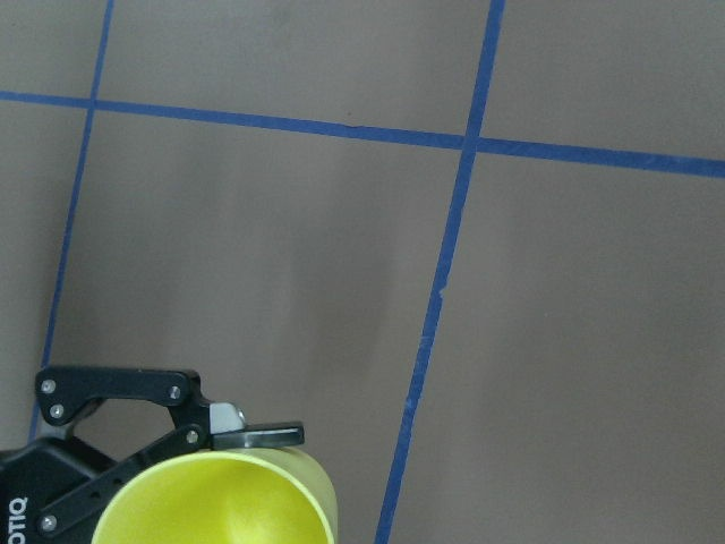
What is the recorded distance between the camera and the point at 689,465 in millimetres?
286

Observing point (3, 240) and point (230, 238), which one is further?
point (3, 240)

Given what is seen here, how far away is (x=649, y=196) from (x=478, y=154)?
4.08 inches

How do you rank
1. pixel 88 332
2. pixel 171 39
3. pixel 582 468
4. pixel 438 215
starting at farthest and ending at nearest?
pixel 88 332, pixel 171 39, pixel 438 215, pixel 582 468

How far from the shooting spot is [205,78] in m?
0.45

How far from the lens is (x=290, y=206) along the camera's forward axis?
40.3cm

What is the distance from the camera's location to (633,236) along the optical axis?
0.30 metres

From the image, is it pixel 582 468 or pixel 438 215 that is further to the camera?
pixel 438 215

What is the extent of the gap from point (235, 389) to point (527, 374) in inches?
8.99

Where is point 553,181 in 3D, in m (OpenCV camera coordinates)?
(0.117, -0.054, 0.321)

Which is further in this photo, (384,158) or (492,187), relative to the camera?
(384,158)

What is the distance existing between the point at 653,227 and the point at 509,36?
0.490 feet

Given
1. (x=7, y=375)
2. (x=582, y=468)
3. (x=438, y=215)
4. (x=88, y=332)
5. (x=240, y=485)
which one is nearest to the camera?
(x=240, y=485)

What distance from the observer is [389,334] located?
14.33 inches

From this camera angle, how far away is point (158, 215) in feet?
1.52

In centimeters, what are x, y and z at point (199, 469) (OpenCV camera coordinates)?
(-6.0, 7.4, 19.3)

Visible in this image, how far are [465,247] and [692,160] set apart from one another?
136 mm

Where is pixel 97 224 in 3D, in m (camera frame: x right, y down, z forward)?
(-0.252, -0.043, 0.497)

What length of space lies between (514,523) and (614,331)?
13.4 centimetres

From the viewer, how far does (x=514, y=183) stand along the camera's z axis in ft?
1.08

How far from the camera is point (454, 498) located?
34.1 centimetres

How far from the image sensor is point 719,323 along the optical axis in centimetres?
28.2

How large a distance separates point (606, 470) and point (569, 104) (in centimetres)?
21.9
